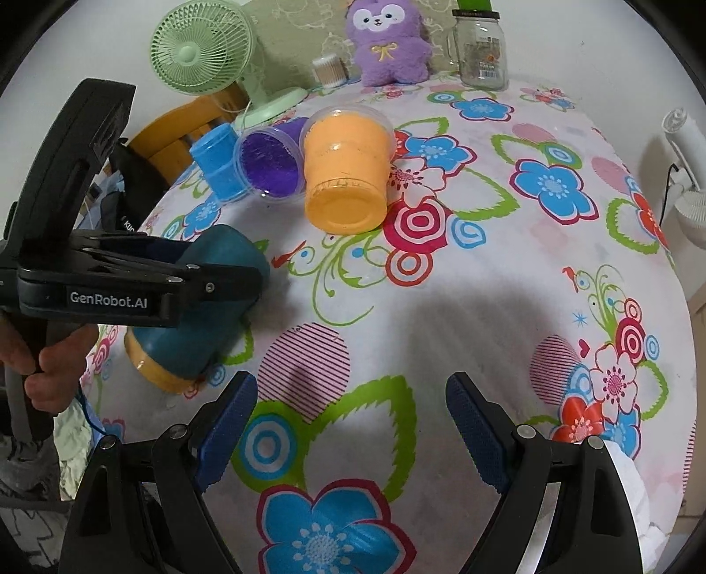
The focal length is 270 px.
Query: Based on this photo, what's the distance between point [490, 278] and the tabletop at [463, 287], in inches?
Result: Close to 0.7 in.
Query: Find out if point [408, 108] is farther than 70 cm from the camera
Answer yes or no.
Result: No
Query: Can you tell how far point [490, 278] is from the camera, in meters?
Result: It's roughly 0.145 m from the lens.
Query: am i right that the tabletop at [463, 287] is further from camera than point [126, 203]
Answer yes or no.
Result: No
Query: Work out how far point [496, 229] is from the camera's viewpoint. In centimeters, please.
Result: I'd estimate 15.9 cm.
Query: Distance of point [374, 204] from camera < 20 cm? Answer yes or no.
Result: Yes
